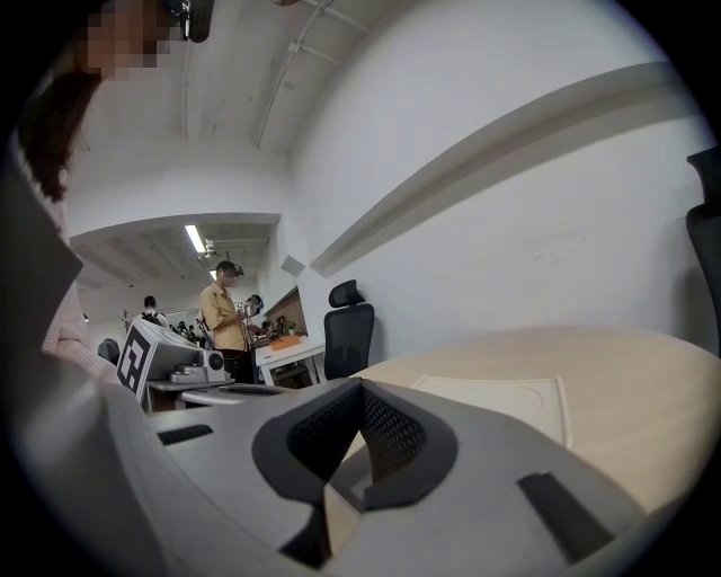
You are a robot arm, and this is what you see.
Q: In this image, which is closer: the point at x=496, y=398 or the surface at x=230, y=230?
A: the point at x=496, y=398
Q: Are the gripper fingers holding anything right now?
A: No, nothing between them.
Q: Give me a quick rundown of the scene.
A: Fisheye view past a grey gripper with black textured fingers, over a light wood table with a flat cream tray-like item on it. Behind it is a white-walled room with black mesh chairs and a white desk with an orange item on it. Someone in a tan shirt stands near that desk, another person is further back, and someone in pink is close by on the left.
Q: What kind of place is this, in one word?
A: Office
